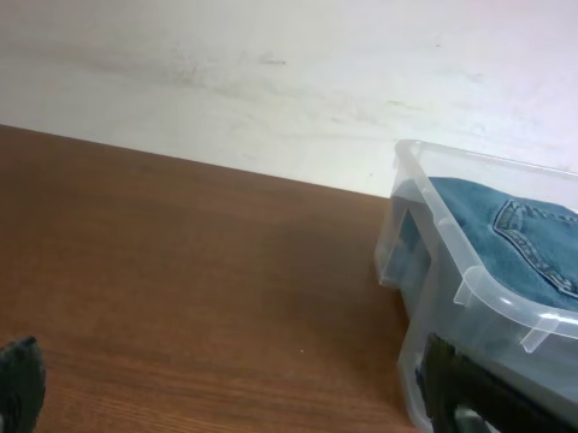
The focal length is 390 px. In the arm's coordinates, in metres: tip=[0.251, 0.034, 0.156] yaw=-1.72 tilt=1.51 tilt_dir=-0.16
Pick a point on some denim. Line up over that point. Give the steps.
Denim: at (536, 235)
Where the gripper would land: below the picture
Error right in the picture ≈ 0.262 m
Error up in the picture ≈ 0.204 m
Picture right, in the arm's axes = (cos(yaw), sin(yaw)) = (cos(-1.72), sin(-1.72)) = (-0.149, -0.989)
Picture up, in the arm's axes = (-sin(yaw), cos(yaw)) = (0.989, -0.149)
Move = error right × picture right + error up × picture up = 0.262 × (-0.149, -0.989) + 0.204 × (0.989, -0.149) = (0.163, -0.290) m
Target = tip + move = (0.251, 0.034) + (0.163, -0.290) = (0.414, -0.256) m
Distance to move = √(0.163² + (-0.290)²) = 0.333 m
Already lined up (within 0.02 m)? 0.333 ≥ 0.02, so no
